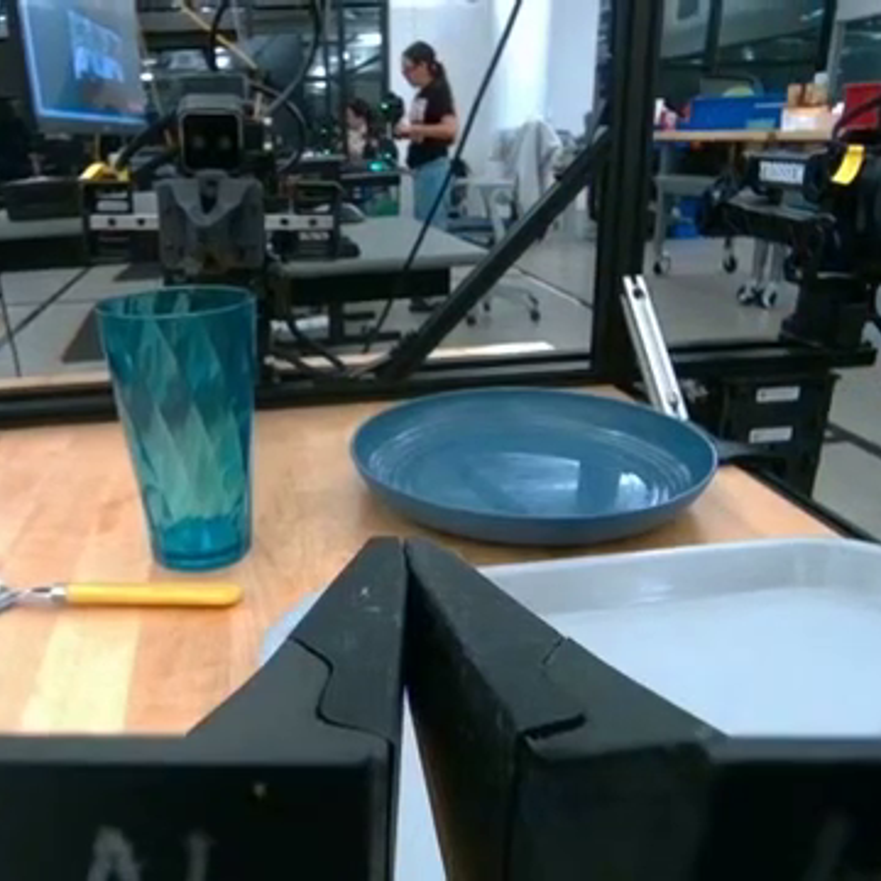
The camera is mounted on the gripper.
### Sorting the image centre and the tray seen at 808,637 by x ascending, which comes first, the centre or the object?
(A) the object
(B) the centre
B

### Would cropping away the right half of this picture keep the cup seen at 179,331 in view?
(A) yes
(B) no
A

